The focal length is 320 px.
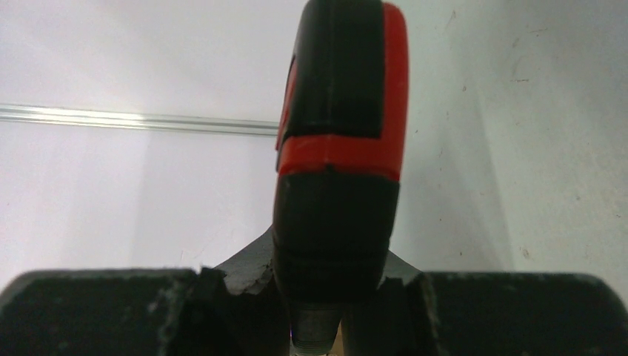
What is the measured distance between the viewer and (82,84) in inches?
26.22

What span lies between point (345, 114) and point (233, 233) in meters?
0.746

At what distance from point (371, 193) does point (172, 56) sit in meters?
0.641

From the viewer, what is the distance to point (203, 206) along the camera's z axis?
30.07 inches

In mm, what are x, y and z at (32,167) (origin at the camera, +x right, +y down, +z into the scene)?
(-657, -24, 727)

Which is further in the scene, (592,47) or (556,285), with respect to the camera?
(592,47)

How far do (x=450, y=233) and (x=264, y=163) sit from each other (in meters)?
0.616

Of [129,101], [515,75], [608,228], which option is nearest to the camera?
[608,228]

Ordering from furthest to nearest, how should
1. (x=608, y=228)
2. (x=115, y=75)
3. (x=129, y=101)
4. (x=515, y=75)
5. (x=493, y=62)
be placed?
(x=129, y=101), (x=115, y=75), (x=493, y=62), (x=515, y=75), (x=608, y=228)

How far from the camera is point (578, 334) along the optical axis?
3.4 centimetres

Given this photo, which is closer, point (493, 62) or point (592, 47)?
point (592, 47)

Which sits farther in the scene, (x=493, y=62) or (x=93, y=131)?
(x=93, y=131)

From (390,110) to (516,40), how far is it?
0.687 ft

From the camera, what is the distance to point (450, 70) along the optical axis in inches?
11.01

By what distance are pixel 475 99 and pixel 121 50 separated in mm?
595

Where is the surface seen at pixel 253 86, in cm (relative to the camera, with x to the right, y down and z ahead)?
(-13.4, -19.5, 67.6)

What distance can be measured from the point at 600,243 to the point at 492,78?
12.9cm

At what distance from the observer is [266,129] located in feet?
2.762

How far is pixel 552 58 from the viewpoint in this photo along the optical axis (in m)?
0.179

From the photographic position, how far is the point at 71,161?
74.5 cm

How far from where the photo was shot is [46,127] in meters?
0.760

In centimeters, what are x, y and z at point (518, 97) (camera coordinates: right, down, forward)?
(12.9, -5.2, 20.3)

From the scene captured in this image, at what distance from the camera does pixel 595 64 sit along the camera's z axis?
15.6 centimetres
